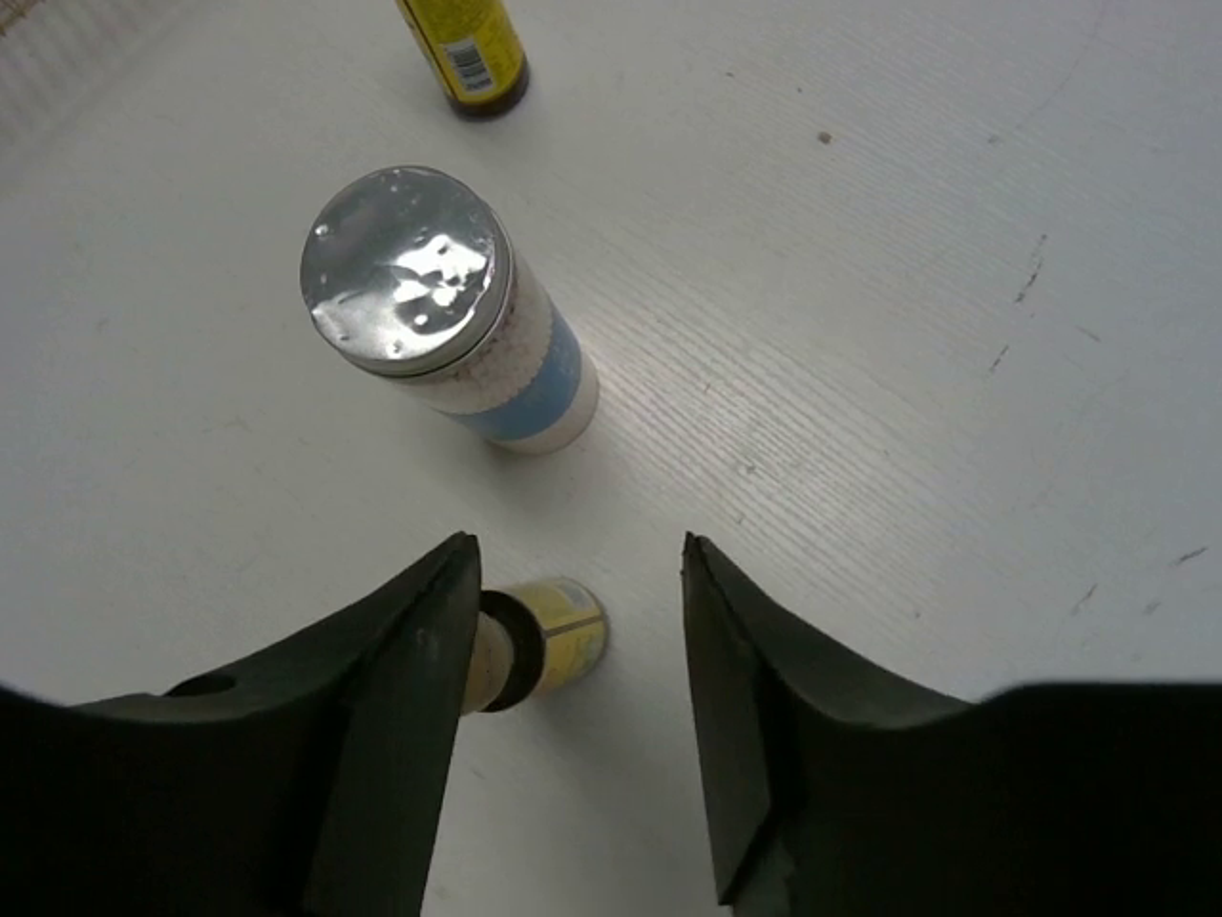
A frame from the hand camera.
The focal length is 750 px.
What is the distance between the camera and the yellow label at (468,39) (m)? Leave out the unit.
0.320
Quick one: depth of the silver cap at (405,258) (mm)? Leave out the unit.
201
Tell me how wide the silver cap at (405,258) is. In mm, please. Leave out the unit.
58
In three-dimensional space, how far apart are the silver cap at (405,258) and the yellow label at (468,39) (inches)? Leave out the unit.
6.9
